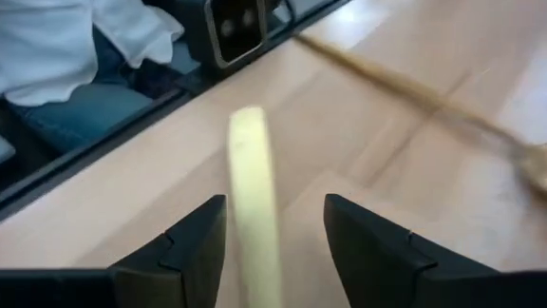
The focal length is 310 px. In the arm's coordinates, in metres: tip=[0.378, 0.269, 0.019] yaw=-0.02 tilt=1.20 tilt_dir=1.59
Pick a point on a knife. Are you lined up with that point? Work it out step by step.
Knife: at (255, 209)
Where the gripper would land if lowered straight down: (275, 228)
Gap right in the image: about -0.008 m
Gap up in the image: about 0.008 m
Image right, in the arm's axes = (cos(yaw), sin(yaw)) = (cos(-0.02), sin(-0.02)) = (1.000, -0.020)
Image up, in the arm's axes = (-sin(yaw), cos(yaw)) = (0.020, 1.000)
Move = gap right * image right + gap up * image up = -0.008 * (1.000, -0.020) + 0.008 * (0.020, 1.000) = (-0.008, 0.008) m
Goal = tip + move = (0.378, 0.269) + (-0.008, 0.008) = (0.370, 0.277) m
Distance to move = sqrt((-0.008)^2 + 0.008^2) = 0.011 m
Lined up (within 0.02 m)? 0.011 < 0.02, so yes
